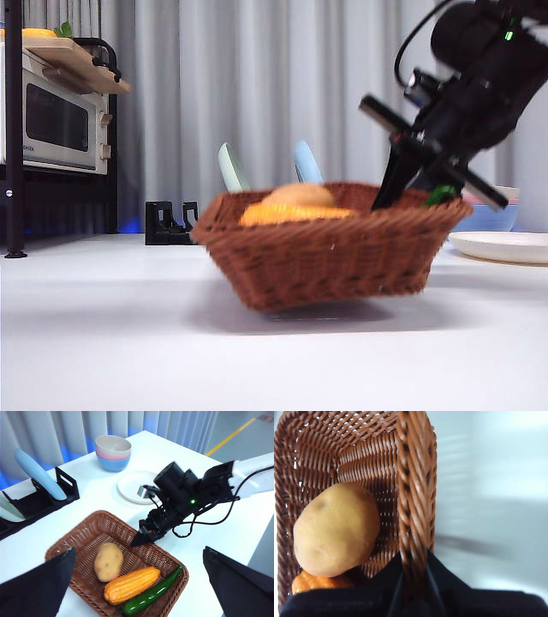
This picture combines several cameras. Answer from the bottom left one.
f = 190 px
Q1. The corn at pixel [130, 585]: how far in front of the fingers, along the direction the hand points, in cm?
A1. about 23.7 cm

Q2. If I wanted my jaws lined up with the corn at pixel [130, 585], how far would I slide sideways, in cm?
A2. 2.1 cm to the left

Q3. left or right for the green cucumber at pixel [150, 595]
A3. right

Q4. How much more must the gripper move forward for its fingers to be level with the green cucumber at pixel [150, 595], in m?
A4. about 0.230 m

